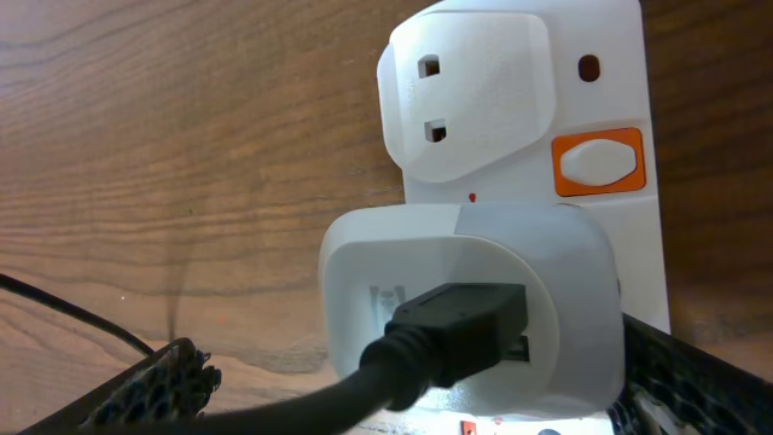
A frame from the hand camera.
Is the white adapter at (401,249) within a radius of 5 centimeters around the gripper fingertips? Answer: yes
